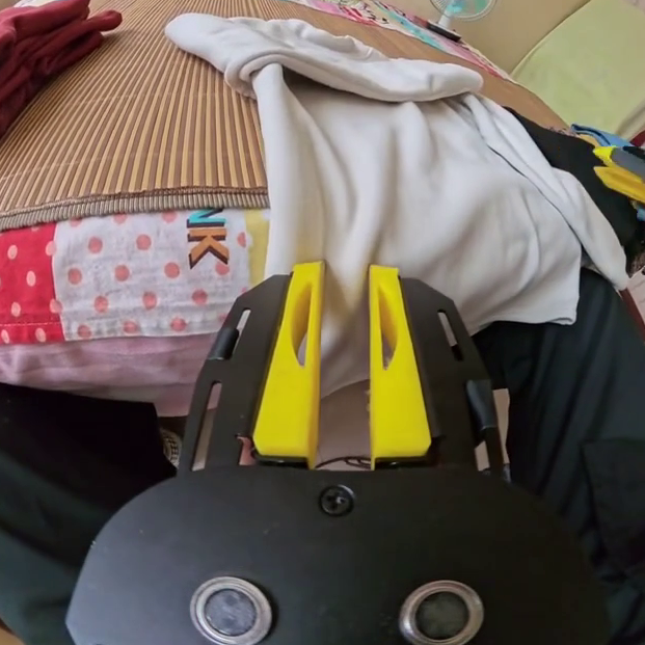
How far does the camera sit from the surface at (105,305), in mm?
132 mm
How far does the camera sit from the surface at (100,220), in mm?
125 mm
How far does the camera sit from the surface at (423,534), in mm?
45 mm
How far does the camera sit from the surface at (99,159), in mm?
134 mm
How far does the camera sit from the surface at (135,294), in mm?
137 mm
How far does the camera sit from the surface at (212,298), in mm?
152 mm
